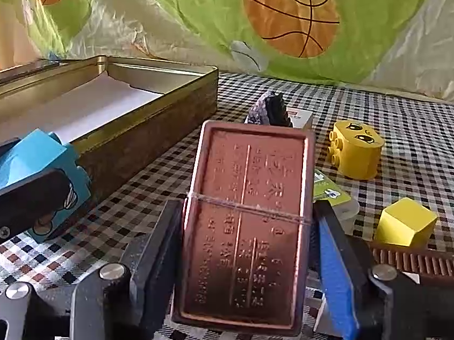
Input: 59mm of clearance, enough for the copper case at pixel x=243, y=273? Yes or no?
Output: yes
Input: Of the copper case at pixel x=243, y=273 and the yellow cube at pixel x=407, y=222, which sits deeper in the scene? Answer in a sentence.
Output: From the camera's viewpoint, the farther of the copper case at pixel x=243, y=273 and the yellow cube at pixel x=407, y=222 is the yellow cube.
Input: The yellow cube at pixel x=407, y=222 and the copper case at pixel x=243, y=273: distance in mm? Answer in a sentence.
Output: The distance separating the yellow cube at pixel x=407, y=222 and the copper case at pixel x=243, y=273 is roughly 124mm.
